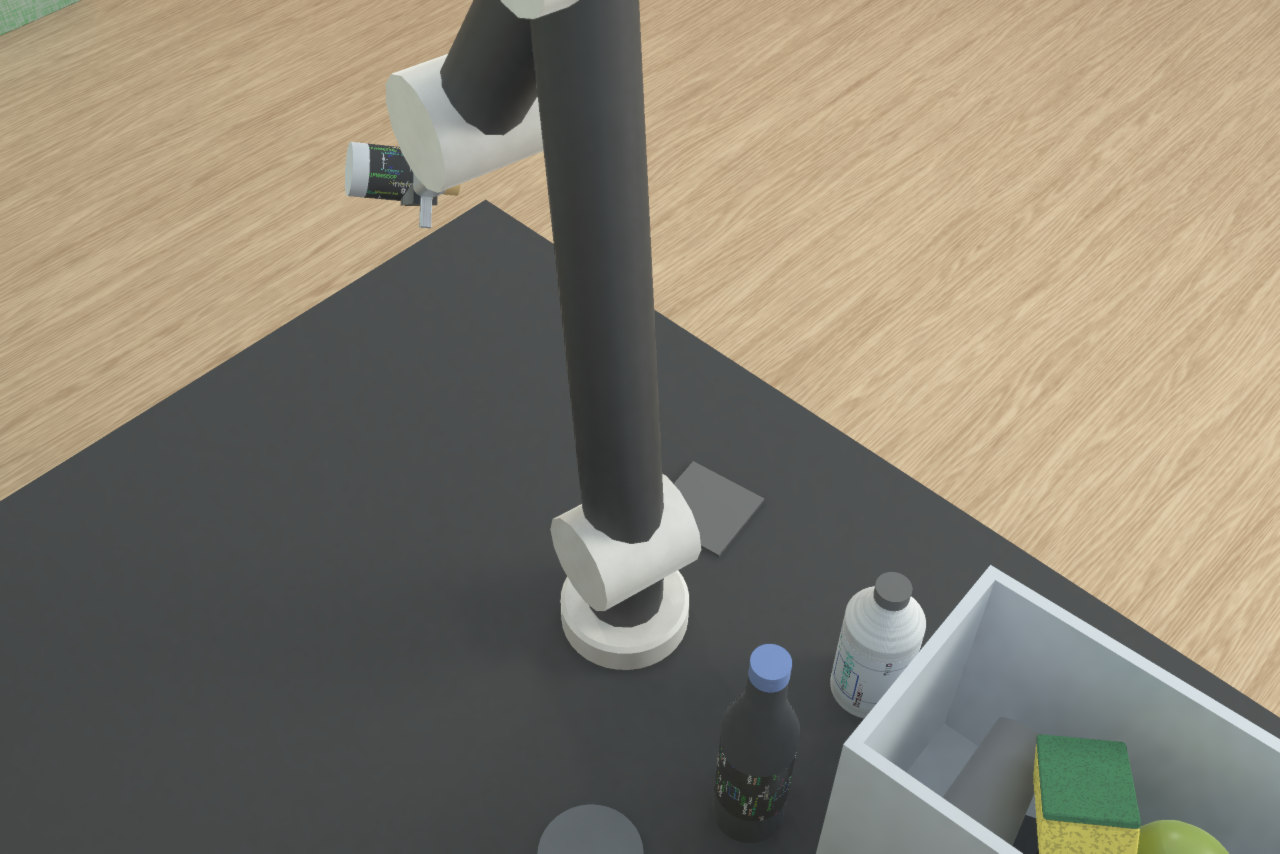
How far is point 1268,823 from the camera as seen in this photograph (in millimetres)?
1005

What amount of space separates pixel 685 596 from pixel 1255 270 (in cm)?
177.3

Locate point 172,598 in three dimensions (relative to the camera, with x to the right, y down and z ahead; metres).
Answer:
(-0.438, 0.161, 1.290)

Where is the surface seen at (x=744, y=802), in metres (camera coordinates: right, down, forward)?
(0.082, 0.296, 1.085)

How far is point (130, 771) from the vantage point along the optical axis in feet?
3.846

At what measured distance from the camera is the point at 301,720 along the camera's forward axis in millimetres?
1207

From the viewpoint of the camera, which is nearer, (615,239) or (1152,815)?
(615,239)

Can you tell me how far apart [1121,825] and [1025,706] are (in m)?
0.202

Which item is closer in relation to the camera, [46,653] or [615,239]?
[615,239]

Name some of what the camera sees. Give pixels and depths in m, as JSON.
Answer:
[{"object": "cup", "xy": [998, 779], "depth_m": 1.019}, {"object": "bottle", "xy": [876, 642], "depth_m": 1.135}]

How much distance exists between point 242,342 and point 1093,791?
5.966 ft

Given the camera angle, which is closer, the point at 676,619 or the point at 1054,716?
the point at 1054,716

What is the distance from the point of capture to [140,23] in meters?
3.068

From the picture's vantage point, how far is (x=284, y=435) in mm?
1426

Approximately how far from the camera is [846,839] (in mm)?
1035

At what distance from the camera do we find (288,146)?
278.0 cm

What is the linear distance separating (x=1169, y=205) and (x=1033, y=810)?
1851 millimetres

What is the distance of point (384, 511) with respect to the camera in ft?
4.467
